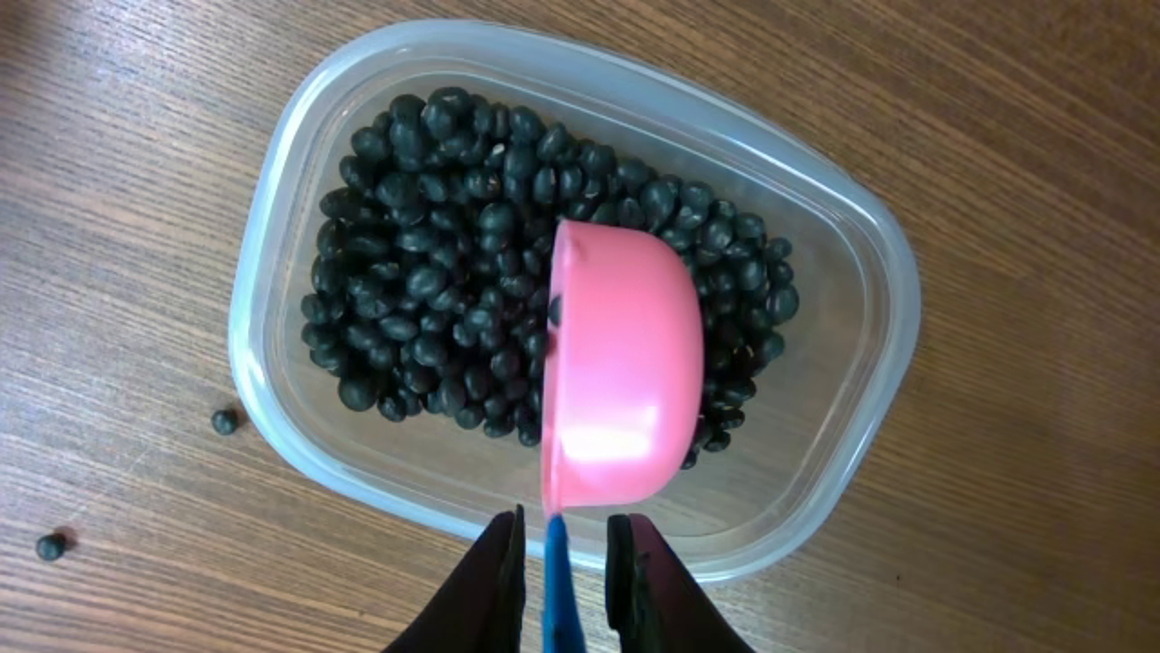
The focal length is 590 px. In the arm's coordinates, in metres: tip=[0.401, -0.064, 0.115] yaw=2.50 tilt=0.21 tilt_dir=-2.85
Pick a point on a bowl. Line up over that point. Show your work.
Bowl: at (831, 392)
Where the gripper would land: (539, 372)
Error right in the picture ≈ 0.117 m
Error up in the picture ≈ -0.026 m
Picture right, in the arm's axes = (cos(yaw), sin(yaw)) = (cos(2.50), sin(2.50)) = (-0.801, 0.598)
Picture up, in the arm's axes = (-sin(yaw), cos(yaw)) = (-0.598, -0.801)
Move = error right * picture right + error up * picture up = 0.117 * (-0.801, 0.598) + (-0.026) * (-0.598, -0.801) = (-0.078, 0.091) m
New position = tip + move = (0.401, -0.064) + (-0.078, 0.091) = (0.323, 0.027) m
Length of the move = sqrt((-0.078)^2 + 0.091^2) = 0.120 m
Lined up already (within 0.02 m)? 0.120 >= 0.02, so no
